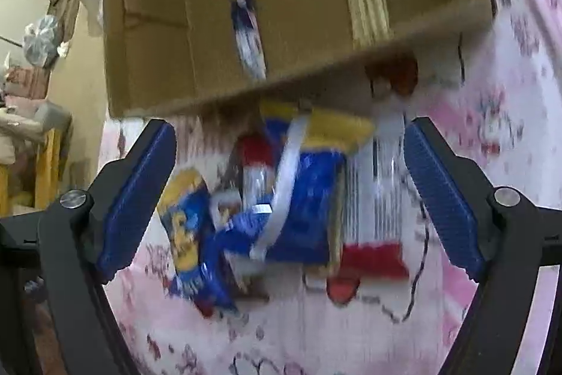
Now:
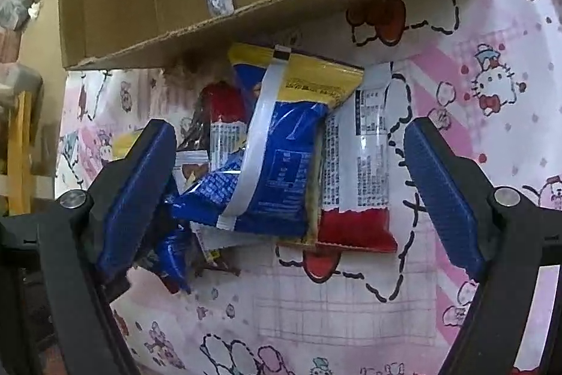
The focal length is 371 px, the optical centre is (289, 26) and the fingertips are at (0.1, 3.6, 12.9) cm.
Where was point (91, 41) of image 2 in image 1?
[135, 93]
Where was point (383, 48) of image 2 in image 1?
[398, 100]
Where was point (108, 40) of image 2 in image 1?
[150, 93]
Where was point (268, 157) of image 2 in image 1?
[295, 197]
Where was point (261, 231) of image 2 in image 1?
[288, 261]
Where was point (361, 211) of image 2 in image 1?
[378, 243]
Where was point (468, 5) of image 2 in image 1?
[472, 60]
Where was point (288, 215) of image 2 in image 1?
[312, 246]
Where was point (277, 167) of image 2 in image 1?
[302, 205]
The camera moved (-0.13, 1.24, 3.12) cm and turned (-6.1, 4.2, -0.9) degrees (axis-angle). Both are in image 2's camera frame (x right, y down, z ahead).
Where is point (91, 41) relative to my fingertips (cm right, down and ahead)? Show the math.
Same point in image 1: (135, 93)
Lens distortion: too large to triangulate
Depth ≈ 25.6 cm
Right of the camera ≈ -15.2 cm
Down from the camera ≈ 1.1 cm
Offset = (right, down, depth) - fingertips = (-15.2, 1.1, 25.6) - (0.1, 3.6, 12.9) = (-15.3, -2.5, 12.7) cm
Between the fingers? no
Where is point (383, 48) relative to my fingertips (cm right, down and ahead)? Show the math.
Same point in image 1: (398, 100)
Lens distortion: too large to triangulate
Depth ≈ 21.6 cm
Right of the camera = (x - centre x) · depth / focal length = (383 - 289) · 21.6 / 371 = 5.5 cm
Down from the camera = (y - centre y) · depth / focal length = (48 - 26) · 21.6 / 371 = 1.3 cm
Offset = (right, down, depth) - fingertips = (5.5, 1.3, 21.6) - (0.1, 3.6, 12.9) = (5.4, -2.3, 8.7) cm
Between the fingers? no
